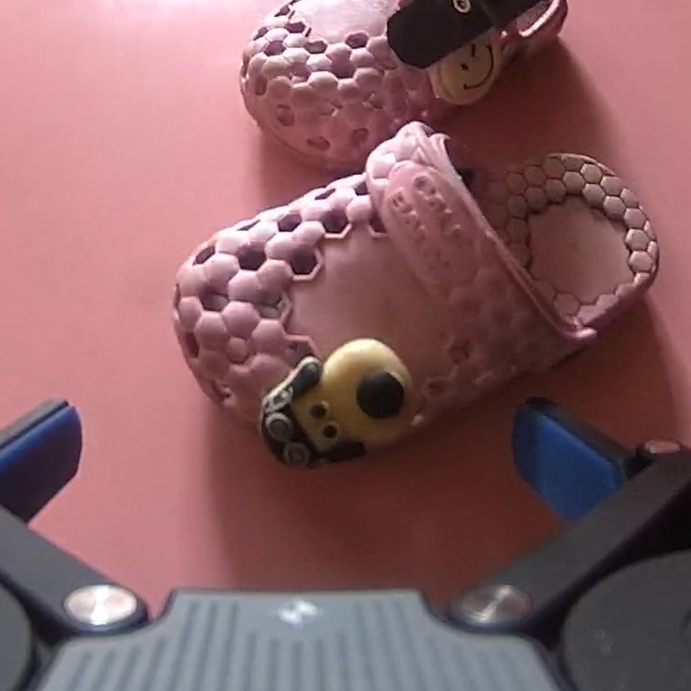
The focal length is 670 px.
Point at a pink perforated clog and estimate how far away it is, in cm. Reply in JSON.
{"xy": [363, 310], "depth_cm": 15.7}
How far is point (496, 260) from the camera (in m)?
0.149
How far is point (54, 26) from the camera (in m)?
0.262
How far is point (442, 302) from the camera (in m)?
0.153
